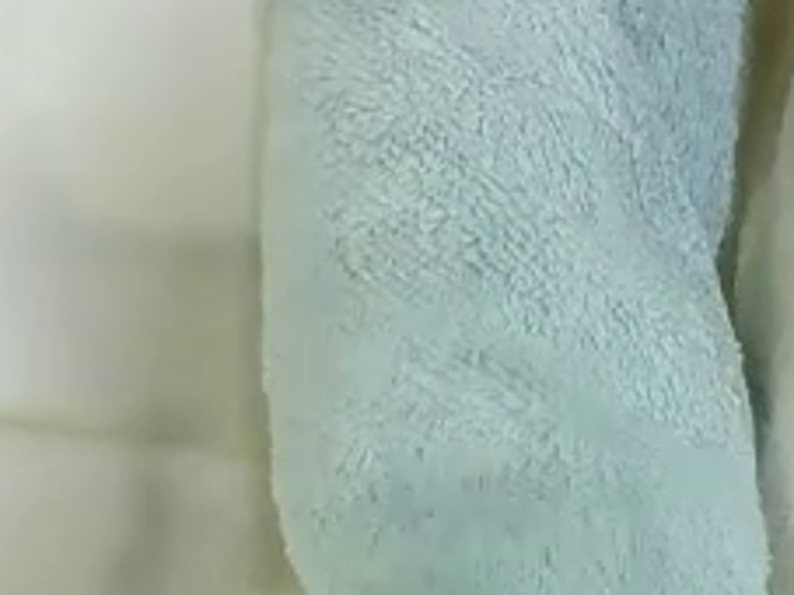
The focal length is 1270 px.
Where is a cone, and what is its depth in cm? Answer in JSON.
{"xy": [508, 484], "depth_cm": 15.6}
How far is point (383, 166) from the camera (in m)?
0.171
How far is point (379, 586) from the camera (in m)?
0.154
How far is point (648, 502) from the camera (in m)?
0.160
